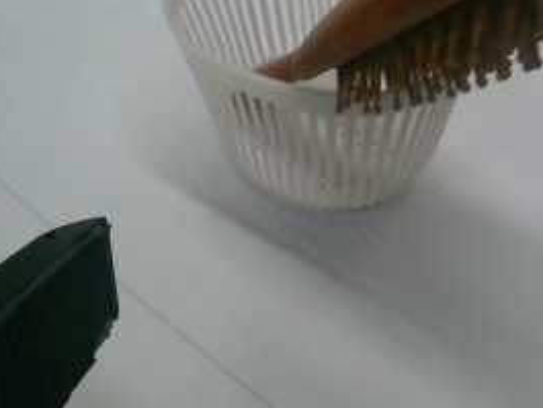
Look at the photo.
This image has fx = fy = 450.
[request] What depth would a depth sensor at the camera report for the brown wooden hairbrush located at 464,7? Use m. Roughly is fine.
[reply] 0.11 m
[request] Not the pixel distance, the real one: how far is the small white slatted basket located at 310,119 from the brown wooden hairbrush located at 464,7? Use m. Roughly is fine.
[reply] 0.08 m
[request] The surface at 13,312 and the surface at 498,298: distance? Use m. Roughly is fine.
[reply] 0.20 m
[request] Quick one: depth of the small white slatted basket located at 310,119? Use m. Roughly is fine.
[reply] 0.17 m
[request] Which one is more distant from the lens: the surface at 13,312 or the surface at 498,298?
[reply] The surface at 498,298
